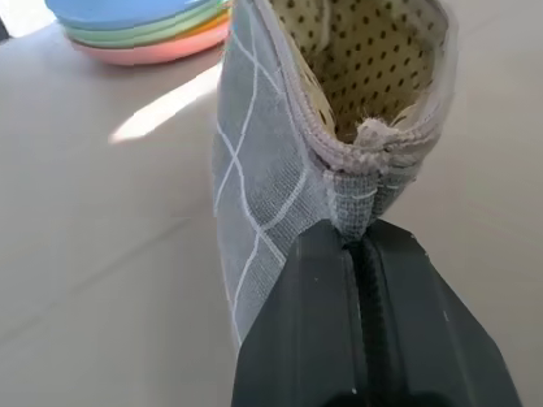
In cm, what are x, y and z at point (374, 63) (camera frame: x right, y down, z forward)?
(3.2, -4.4, 15.8)

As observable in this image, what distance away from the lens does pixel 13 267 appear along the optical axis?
0.296 meters

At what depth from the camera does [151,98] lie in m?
0.395

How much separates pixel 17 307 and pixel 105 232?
2.34 inches

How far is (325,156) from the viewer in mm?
81

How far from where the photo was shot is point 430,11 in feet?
0.447

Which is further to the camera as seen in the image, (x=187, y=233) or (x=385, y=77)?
(x=187, y=233)

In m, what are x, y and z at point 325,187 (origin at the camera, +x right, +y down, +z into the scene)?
(0.009, -0.003, 0.085)

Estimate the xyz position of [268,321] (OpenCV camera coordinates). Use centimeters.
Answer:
(0.0, 1.6, 6.8)

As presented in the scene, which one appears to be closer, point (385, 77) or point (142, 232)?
point (385, 77)

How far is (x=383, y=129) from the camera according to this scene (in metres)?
0.081

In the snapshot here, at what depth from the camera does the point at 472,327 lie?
0.065 meters

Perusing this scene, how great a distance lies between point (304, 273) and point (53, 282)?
24.1 centimetres

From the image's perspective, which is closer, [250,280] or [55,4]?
[250,280]

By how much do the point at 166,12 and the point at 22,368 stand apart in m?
0.282

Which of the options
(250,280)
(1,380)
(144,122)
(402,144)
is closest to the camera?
(402,144)

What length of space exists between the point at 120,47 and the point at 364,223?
39.5cm

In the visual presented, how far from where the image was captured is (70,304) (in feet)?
0.872

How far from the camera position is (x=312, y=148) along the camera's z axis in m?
0.084

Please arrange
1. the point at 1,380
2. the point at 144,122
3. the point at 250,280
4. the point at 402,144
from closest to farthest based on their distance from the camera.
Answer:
the point at 402,144 < the point at 250,280 < the point at 1,380 < the point at 144,122

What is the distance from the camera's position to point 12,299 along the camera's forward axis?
278mm

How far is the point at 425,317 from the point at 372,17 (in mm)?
115

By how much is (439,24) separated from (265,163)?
0.193 ft
